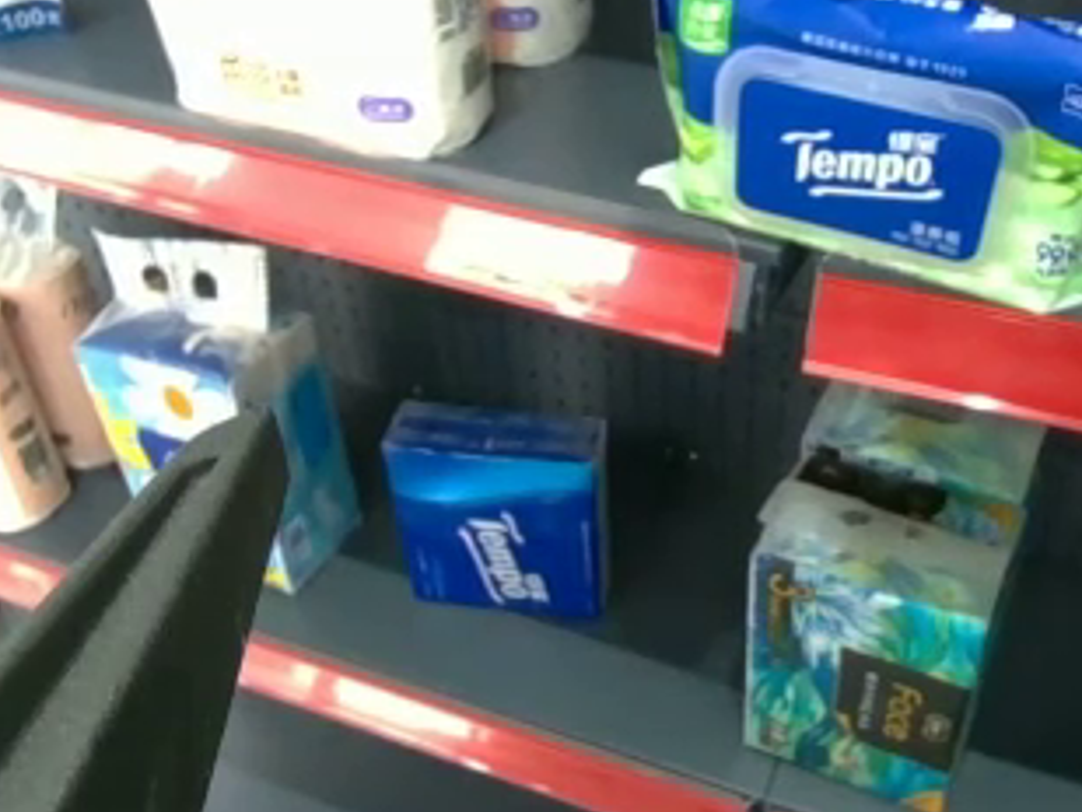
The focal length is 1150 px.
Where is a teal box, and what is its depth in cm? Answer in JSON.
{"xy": [870, 582], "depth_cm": 61.3}
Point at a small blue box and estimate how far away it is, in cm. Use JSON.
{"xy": [495, 470], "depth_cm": 77.7}
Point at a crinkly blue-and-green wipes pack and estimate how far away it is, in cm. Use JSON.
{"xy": [908, 120], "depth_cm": 39.4}
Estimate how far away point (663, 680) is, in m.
0.822
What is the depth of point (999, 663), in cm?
82.6
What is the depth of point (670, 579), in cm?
89.4
